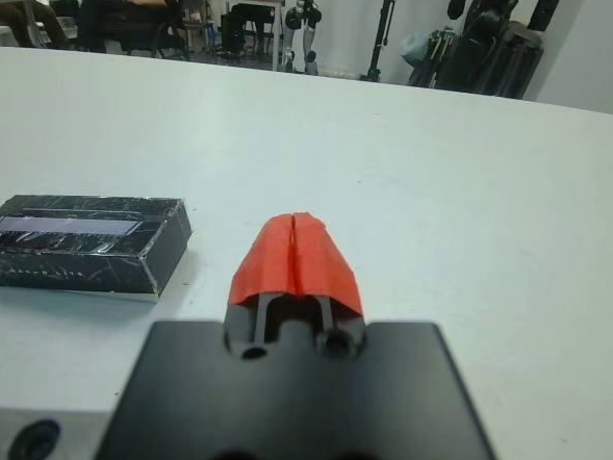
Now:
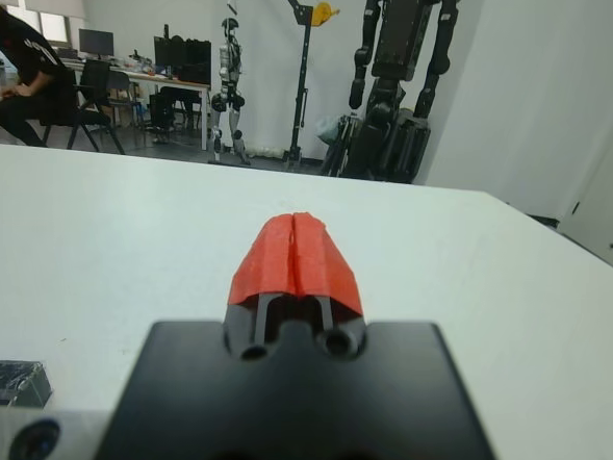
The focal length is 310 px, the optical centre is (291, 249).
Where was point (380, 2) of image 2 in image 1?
out of view
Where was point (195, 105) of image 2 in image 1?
[266, 26]
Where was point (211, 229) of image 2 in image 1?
[309, 132]
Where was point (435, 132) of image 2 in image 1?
[549, 52]
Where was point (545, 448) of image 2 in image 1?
out of view
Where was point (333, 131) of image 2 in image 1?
[422, 50]
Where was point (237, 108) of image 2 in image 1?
[313, 25]
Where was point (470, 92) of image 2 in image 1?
[601, 1]
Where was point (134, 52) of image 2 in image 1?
out of view
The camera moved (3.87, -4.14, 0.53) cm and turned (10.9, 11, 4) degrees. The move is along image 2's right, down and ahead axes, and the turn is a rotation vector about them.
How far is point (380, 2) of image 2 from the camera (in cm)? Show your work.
Same point in image 1: out of view, so can't triangulate
Depth ≈ 160.1 cm
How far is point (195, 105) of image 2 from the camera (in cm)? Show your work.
Same point in image 1: (266, 26)
Lens distortion: small
Corrected for the turn = (266, 26) rotated by (-10.9, -11, -4) degrees = (198, 103)
Disparity in x = 198 - 195 = 3 px, too small to triangulate
Depth ≈ 337.6 cm
